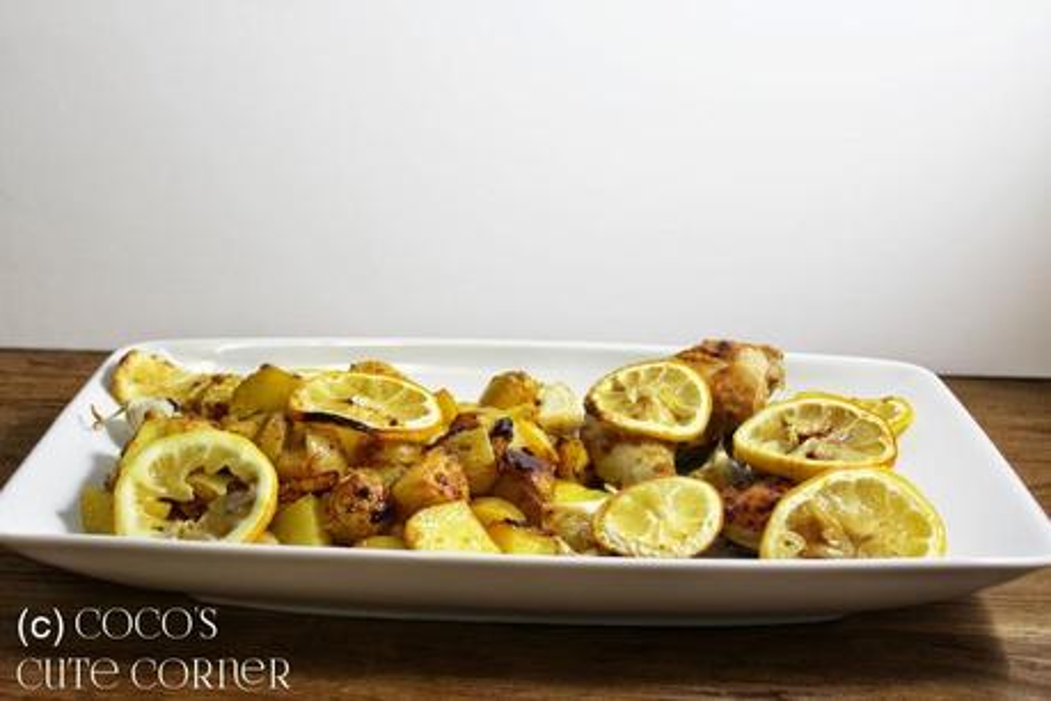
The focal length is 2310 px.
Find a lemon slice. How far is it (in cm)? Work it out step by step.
Position in the image: (855, 518)
Edge pixels: (768, 523), (939, 516)
Apparent span = sqrt((939 - 768)**2 + (523 - 516)**2) = 171 px
True span ~ 5.7 cm
Depth = focal length * true span / apparent span = 2310 * 5.7 / 171 = 77.0 cm
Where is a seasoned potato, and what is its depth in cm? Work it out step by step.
Position in the image: (447, 530)
Edge pixels: (406, 523), (495, 544)
Apparent span = sqrt((495 - 406)**2 + (544 - 523)**2) = 91 px
True span ~ 3.0 cm
Depth = focal length * true span / apparent span = 2310 * 3.0 / 91 = 76.2 cm
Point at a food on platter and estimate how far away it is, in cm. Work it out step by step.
Position in the image: (514, 459)
Edge pixels: (122, 452), (933, 507)
Apparent span = sqrt((933 - 122)**2 + (507 - 452)**2) = 813 px
True span ~ 28.1 cm
Depth = focal length * true span / apparent span = 2310 * 28.1 / 813 = 79.8 cm
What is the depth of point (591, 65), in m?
1.025
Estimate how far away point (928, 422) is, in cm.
89.9
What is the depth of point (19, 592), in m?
0.795
